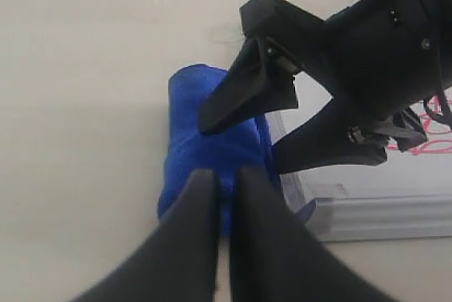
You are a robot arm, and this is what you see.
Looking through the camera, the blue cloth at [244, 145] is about thirty-five centimetres away.
